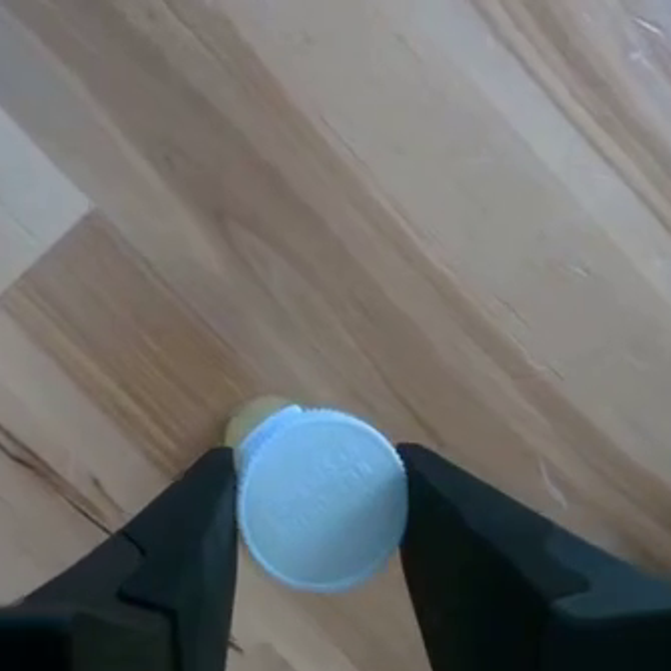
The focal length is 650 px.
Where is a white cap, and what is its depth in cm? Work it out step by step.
Position in the image: (321, 509)
Endpoints: (319, 591), (325, 411)
Span in pixels = √((325 − 319)² + (591 − 411)²) = 180 px
True span ≈ 2.6 cm
Depth = focal length × true span ÷ span in pixels = 650 × 2.6 ÷ 180 = 9.4 cm
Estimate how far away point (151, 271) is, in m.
0.150
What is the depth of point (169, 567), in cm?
6.5
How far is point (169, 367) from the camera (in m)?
0.152
